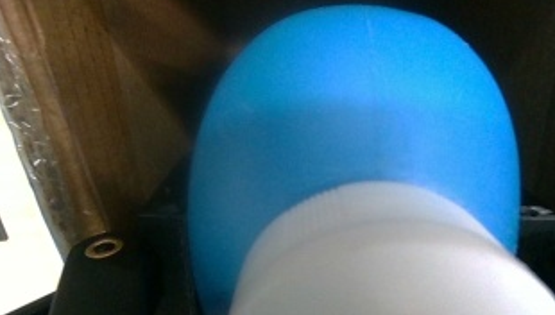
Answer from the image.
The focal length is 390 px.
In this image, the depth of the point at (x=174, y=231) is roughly four inches.
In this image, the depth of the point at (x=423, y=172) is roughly three inches.
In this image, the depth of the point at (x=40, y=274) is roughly eleven inches.
